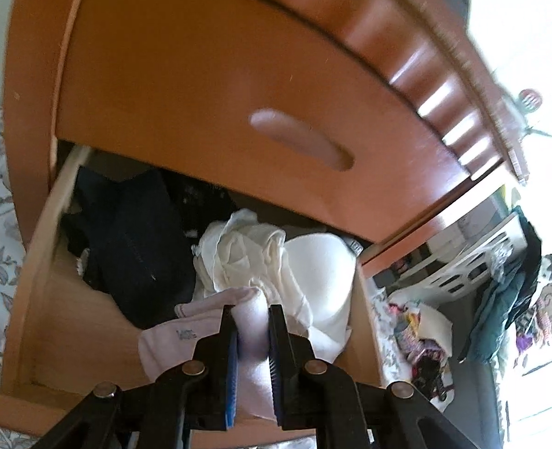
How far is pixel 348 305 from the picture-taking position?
13.40 inches

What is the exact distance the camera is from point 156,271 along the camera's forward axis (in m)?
0.235

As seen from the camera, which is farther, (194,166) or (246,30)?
(194,166)

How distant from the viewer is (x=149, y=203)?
240mm

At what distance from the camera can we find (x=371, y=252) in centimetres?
36.3

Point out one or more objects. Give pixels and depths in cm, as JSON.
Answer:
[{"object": "white bra cup", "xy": [324, 265], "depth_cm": 28.3}]

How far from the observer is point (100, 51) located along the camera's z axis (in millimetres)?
122

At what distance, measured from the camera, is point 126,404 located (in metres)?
0.058

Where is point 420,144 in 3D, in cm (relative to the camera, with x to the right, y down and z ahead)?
(12.8, -7.1, 21.9)

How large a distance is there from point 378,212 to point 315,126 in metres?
0.136

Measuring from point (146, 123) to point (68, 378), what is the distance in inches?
8.15

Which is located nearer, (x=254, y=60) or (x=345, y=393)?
(x=345, y=393)

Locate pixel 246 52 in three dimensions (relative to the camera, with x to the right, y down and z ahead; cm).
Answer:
(-1.5, -10.3, 14.6)

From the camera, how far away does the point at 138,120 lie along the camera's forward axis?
6.71 inches

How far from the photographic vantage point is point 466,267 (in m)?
0.756

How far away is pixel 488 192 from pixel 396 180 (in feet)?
0.471

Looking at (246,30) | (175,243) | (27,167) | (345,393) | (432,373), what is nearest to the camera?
(345,393)

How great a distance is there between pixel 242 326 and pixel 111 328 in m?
0.169
